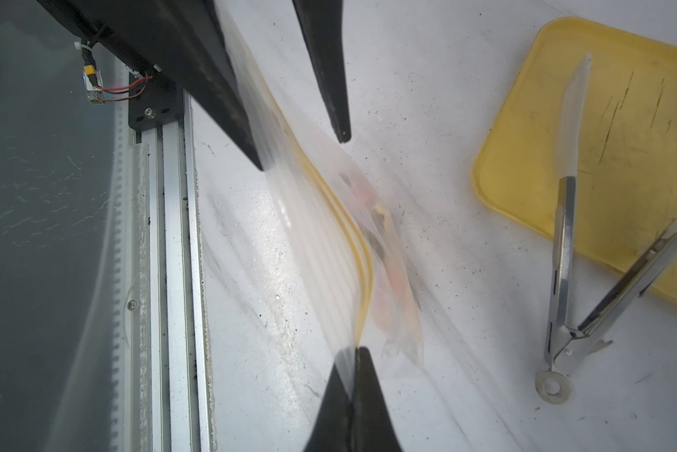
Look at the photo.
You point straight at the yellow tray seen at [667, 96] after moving 31 centimeters to the right and 6 centimeters up.
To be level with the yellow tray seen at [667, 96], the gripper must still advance 22 centimeters.
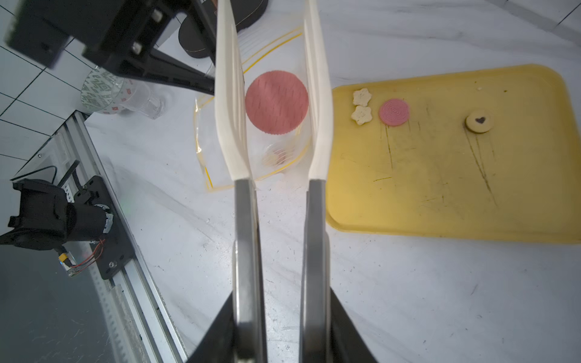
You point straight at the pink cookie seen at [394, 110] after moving 17 centimeters to the right and 4 centimeters up.
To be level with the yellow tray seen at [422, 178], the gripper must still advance 20 centimeters.
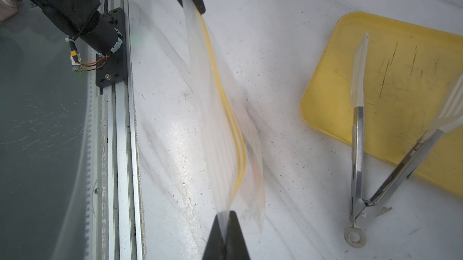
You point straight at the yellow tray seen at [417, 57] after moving 30 centimeters to the right and 6 centimeters up.
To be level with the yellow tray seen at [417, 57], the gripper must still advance 23 centimeters.
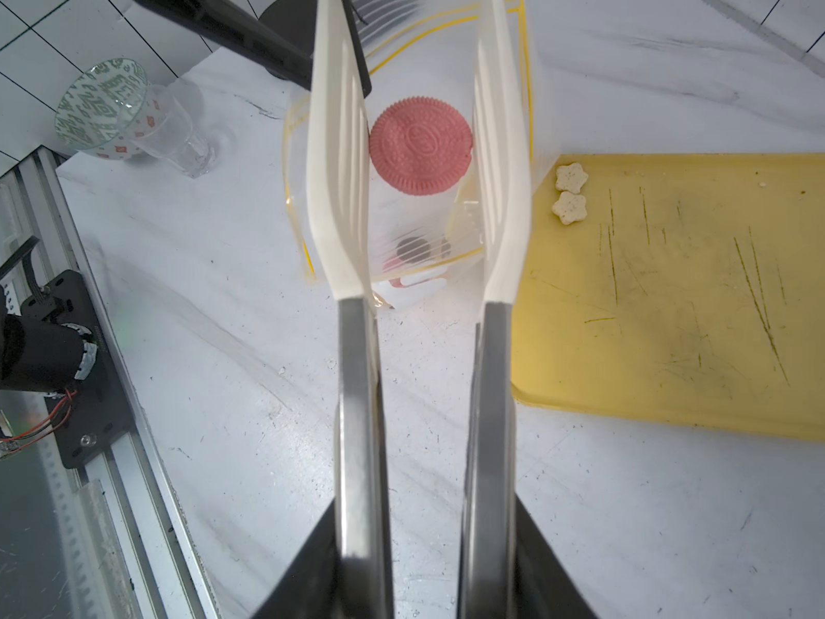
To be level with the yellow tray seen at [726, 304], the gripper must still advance 20 centimeters.
